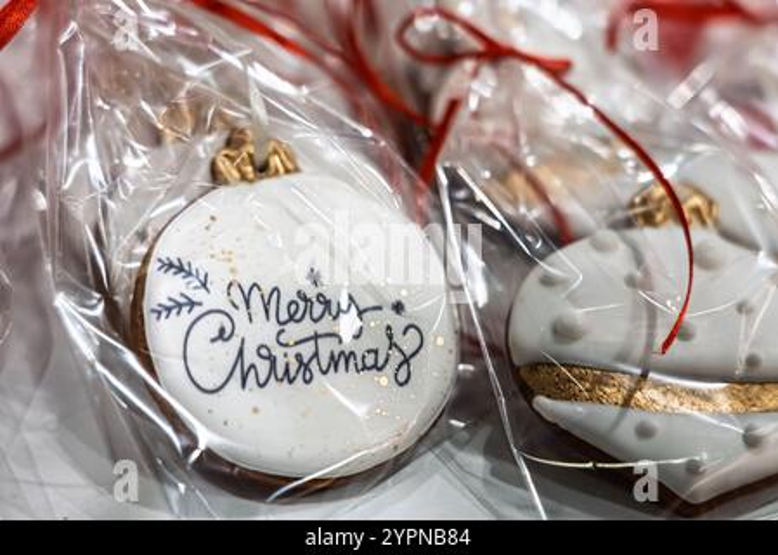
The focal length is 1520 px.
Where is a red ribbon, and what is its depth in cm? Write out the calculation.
Position in the image: (557, 77)
Edge pixels: (414, 11), (692, 250)
Span in the image = √((692 - 414)² + (250 - 11)²) = 367 px
Real span ≈ 9.5 cm
Distance = focal length × real span / span in the image = 1520 × 9.5 / 367 = 39.3 cm
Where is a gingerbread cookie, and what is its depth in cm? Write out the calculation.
Position in the image: (297, 323)
Edge pixels: (179, 215), (421, 434)
Span in the image = √((421 - 179)² + (434 - 215)²) = 326 px
Real span ≈ 6.8 cm
Distance = focal length × real span / span in the image = 1520 × 6.8 / 326 = 31.7 cm
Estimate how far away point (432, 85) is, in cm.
40.0
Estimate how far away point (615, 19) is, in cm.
42.3
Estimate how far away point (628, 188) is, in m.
0.361
